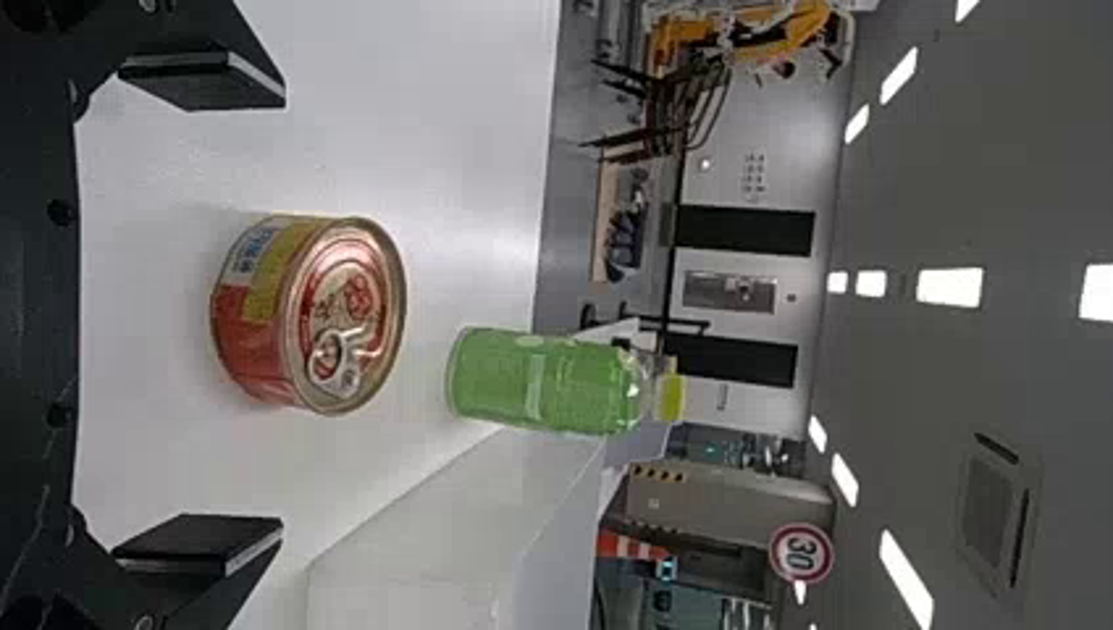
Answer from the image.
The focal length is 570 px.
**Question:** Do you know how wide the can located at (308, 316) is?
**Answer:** 7.4 cm.

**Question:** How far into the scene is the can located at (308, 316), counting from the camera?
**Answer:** 19.6 cm.

